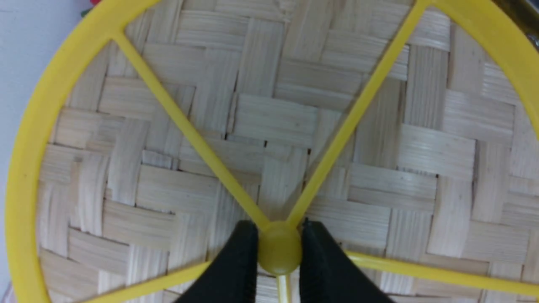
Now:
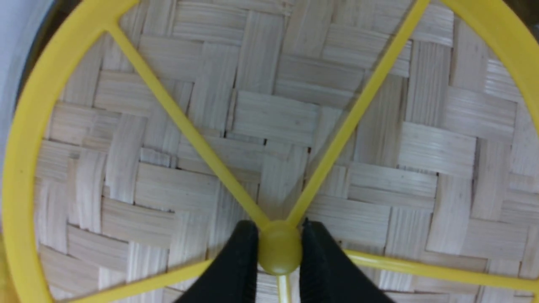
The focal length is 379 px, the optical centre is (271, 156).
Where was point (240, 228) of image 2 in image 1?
on the gripper
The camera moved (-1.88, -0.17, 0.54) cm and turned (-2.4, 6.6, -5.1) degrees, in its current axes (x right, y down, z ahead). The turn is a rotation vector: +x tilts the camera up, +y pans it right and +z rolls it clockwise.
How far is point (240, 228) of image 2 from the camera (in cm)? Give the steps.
Match in image 1: it moves with the camera, so can't triangulate
Depth by eye ≈ 10.8 cm
